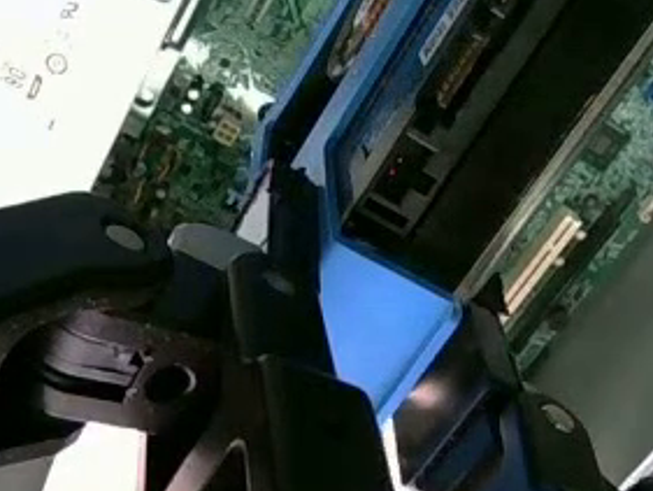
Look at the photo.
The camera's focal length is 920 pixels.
**Is it the surface at (389, 343) or the surface at (15, 80) that's farther from the camera?**
surface at (15, 80)

**How distant is the surface at (154, 24) from the surface at (15, 80) (centimetres)? Leave out the unit.**
4.8

**For this image, determine the depth of the surface at (154, 24). Measure in centimetres. Leave out the unit.**
28.7

**The surface at (477, 12) nearer to the lens than the surface at (252, 454)? True or false?**
False

**What's the distance between the surface at (252, 454) and the surface at (84, 299) (centimetres)? Leave out the unit.**
2.6

